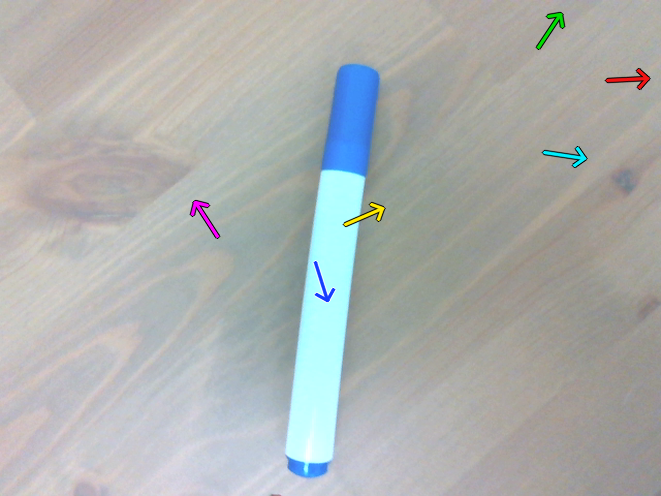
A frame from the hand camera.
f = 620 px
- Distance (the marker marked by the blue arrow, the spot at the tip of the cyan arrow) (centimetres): 10.0
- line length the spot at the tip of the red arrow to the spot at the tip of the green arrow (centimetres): 3.6
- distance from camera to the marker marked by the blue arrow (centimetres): 19.3
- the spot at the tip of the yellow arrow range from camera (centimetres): 21.1
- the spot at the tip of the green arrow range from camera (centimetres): 21.6
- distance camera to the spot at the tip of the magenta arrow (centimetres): 21.0
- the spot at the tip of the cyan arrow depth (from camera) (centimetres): 21.3
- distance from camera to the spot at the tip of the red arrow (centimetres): 21.5
